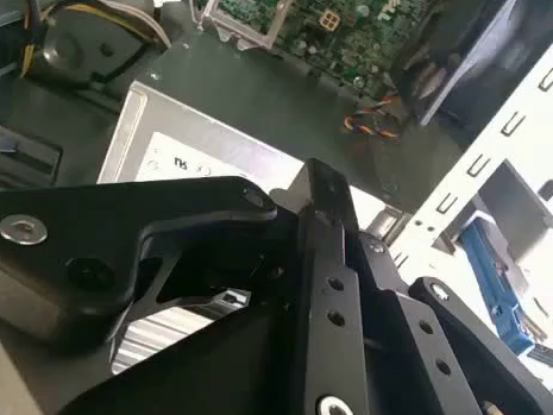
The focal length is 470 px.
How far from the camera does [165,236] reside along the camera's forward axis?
9.0cm

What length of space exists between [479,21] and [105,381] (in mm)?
200

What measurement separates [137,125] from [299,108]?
0.099 m

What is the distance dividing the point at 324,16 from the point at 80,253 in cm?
28.3

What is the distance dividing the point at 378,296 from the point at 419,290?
0.65 inches

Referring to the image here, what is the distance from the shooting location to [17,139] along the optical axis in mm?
229

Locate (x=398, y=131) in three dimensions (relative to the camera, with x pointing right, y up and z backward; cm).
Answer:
(7.7, 4.8, -29.0)

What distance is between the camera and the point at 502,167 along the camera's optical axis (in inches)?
12.89

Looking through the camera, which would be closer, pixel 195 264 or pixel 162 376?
pixel 162 376

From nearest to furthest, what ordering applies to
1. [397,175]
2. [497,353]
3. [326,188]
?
[497,353] < [326,188] < [397,175]

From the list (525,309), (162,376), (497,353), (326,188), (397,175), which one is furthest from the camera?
(525,309)

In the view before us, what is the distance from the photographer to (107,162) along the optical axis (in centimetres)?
22.7

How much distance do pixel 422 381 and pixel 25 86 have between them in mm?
354

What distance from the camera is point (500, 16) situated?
0.590ft

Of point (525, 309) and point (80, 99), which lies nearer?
point (525, 309)

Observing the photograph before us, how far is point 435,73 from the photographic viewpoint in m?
0.215

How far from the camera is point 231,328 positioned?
8.0cm

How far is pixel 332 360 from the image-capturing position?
0.071 metres

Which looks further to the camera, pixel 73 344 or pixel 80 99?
pixel 80 99

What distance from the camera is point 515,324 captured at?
278 millimetres

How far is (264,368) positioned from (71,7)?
1.068ft

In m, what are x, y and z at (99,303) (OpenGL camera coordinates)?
(-0.025, -0.014, -0.068)

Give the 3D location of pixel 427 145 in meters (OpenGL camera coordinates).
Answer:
(0.080, 0.033, -0.244)
